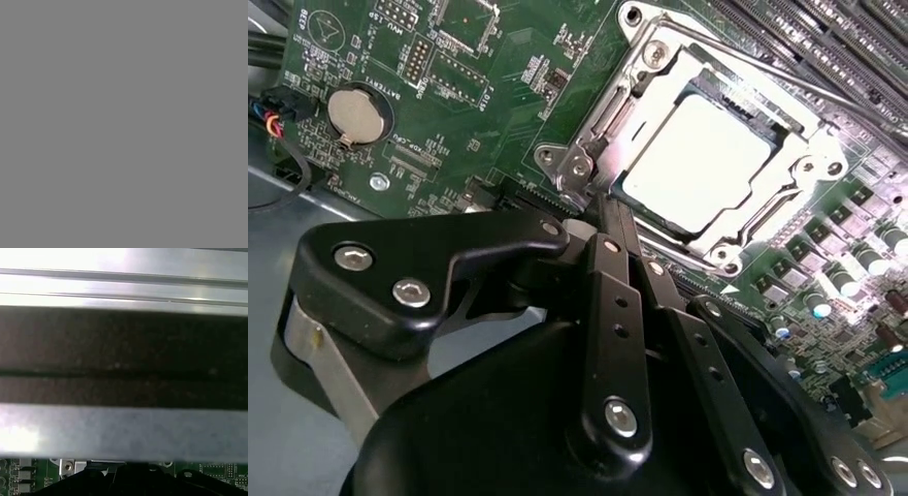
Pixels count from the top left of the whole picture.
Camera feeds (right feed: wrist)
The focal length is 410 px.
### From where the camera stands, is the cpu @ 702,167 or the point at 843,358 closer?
cpu @ 702,167

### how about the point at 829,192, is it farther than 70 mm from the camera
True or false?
True.

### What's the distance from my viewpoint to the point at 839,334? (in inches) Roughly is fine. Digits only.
8

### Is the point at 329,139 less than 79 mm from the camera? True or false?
False.

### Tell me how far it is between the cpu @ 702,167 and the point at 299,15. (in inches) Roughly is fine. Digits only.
6

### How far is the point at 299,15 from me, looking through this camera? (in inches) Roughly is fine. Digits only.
5

